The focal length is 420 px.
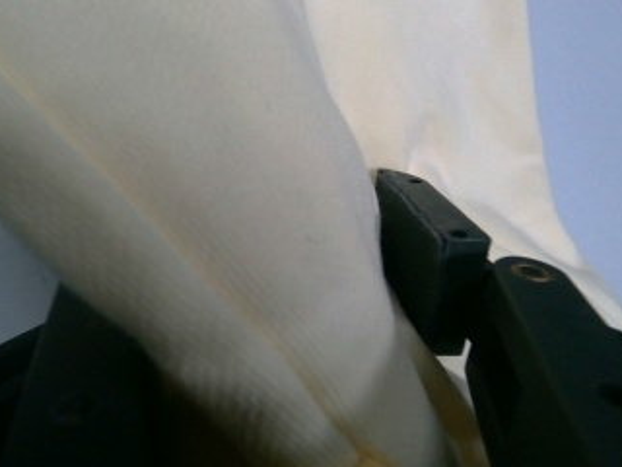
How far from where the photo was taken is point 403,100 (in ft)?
0.461

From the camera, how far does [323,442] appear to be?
2.63 inches

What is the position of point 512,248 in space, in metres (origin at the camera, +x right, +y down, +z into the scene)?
(0.073, 0.005, 0.161)

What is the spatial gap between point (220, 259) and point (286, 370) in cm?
2.1

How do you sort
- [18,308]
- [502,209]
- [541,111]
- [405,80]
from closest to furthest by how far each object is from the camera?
[18,308] → [405,80] → [502,209] → [541,111]

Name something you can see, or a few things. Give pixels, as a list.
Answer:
- cream garment (247, 174)

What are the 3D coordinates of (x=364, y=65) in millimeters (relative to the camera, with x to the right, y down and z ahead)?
(16, -51, 131)

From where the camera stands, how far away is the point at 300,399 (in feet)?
0.221

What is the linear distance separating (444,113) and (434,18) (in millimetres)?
37

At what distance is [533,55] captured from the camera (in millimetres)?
196

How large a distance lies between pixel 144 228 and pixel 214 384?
0.027 meters

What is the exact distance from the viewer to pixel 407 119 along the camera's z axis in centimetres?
14.0

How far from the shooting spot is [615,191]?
0.695 ft

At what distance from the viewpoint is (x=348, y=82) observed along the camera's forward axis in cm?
12.4

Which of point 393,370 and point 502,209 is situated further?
point 502,209

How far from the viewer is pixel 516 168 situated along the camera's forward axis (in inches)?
6.80

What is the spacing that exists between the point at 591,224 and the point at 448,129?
0.091 meters
